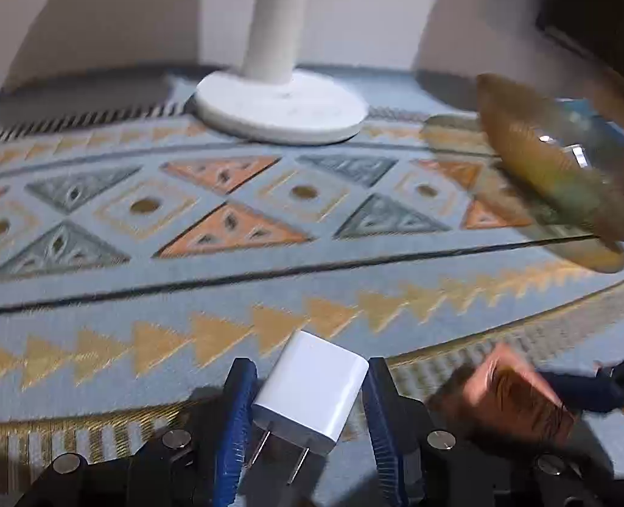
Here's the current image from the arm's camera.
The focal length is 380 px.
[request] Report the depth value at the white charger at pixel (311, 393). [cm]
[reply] Depth: 9.9 cm.
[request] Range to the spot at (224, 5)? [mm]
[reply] Estimated at 323 mm.
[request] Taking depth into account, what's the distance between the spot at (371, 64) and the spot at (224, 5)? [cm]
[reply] Around 19.3 cm.
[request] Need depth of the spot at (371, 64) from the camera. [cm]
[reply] It's 42.3 cm away.
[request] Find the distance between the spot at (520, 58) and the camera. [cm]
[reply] I'd say 46.5 cm.
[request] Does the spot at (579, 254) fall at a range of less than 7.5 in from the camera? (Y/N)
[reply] N
